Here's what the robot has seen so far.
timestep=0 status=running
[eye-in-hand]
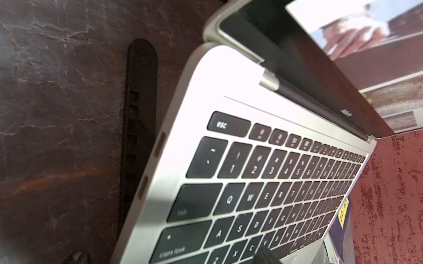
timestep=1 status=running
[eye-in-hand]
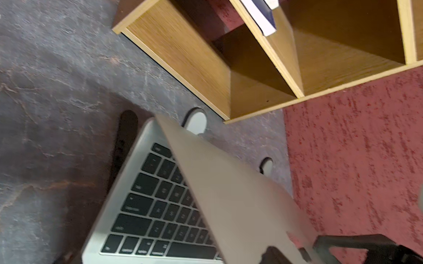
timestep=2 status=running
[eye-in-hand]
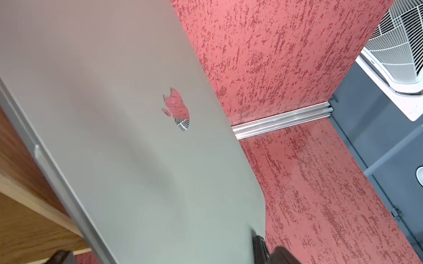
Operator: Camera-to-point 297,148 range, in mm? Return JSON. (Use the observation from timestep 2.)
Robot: {"estimate_mm": 850}
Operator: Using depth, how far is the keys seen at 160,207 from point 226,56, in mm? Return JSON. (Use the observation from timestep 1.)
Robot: {"estimate_mm": 482}
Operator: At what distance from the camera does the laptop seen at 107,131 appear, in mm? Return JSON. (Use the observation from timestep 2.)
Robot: {"estimate_mm": 108}
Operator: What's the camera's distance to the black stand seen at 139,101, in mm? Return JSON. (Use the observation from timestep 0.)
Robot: {"estimate_mm": 191}
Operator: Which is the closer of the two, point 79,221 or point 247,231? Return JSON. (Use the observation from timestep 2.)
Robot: {"estimate": "point 79,221"}
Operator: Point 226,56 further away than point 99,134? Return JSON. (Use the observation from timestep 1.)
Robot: {"estimate": true}
